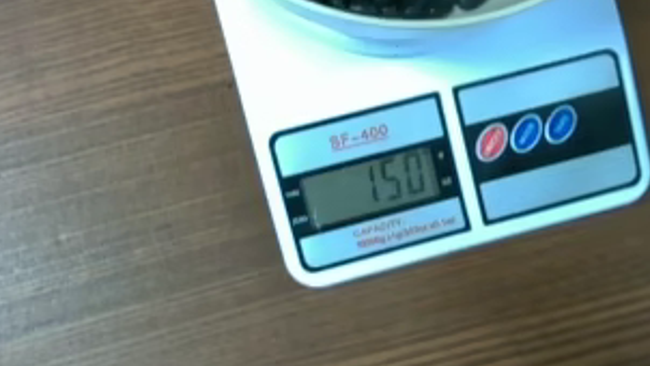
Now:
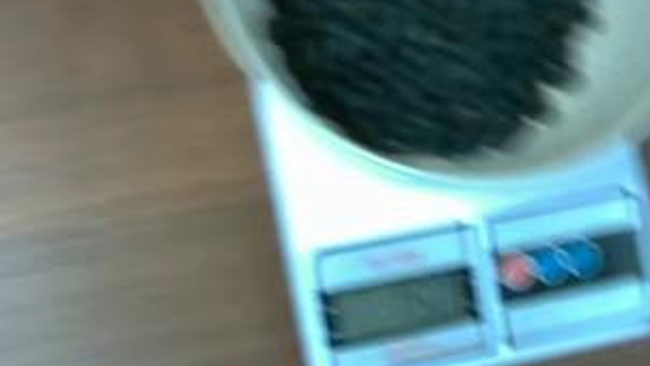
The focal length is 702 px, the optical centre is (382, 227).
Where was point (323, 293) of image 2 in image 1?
[282, 177]
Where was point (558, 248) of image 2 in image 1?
[530, 113]
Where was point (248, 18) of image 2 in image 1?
out of view
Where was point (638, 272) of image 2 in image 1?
[617, 133]
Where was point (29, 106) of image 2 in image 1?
out of view
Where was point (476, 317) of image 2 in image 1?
[448, 193]
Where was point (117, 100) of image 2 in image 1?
out of view
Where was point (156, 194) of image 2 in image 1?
[104, 85]
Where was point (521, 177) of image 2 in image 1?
[473, 17]
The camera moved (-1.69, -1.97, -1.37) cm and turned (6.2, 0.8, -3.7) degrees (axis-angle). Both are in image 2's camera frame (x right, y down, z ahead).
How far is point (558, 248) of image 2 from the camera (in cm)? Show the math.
Same point in image 1: (530, 113)
Lens distortion: small
With the camera's turn undone = (530, 113) rotated by (-6.2, -0.8, 3.7) degrees = (523, 199)
Shift in y = 199 − 248 = -49 px
Pixels from centre = 199 − 227 = -28 px
Depth = (focal length × move down − pixels from centre × move ahead) ÷ shift = (702 × (-1.97) − (-28) × (-1.37)) ÷ (-49) = (-1382.94 − 38.36) ÷ (-49) = -1421.3 ÷ (-49) = 29.0 cm
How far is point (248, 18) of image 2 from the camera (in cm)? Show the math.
Same point in image 1: out of view, so can't triangulate
Estimated depth ≈ 22.8 cm
